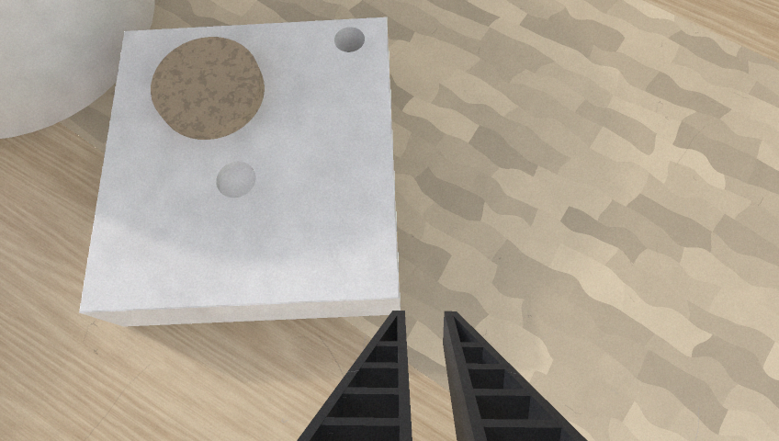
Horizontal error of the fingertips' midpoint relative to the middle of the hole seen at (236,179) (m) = 0.106
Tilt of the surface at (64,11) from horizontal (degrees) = 84
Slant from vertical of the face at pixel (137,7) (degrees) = 9
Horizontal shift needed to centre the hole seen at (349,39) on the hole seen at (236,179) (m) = 0.086
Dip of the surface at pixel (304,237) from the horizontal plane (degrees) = 0
